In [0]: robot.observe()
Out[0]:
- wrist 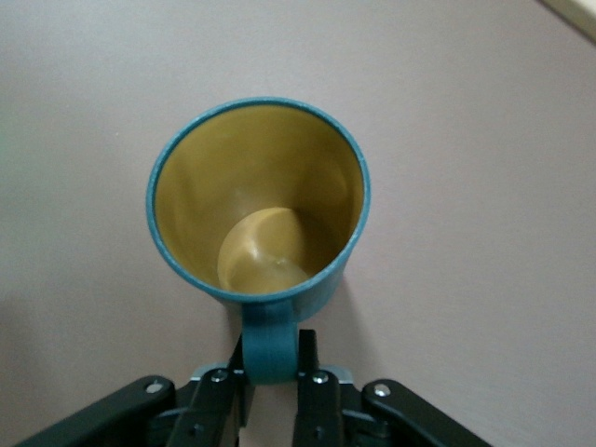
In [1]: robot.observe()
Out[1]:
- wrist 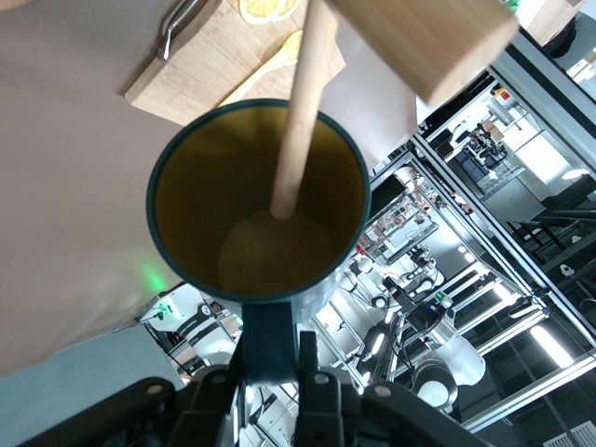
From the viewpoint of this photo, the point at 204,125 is 14.8 centimeters away.
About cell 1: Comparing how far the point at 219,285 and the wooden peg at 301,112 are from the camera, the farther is the point at 219,285.
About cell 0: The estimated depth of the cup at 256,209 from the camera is 20.8 centimeters.
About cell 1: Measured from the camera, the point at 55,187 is 45.5 centimeters away.
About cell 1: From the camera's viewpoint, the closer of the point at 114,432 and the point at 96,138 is the point at 114,432.
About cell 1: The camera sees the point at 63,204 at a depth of 49.2 centimeters.
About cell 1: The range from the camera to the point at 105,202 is 55.0 centimeters.
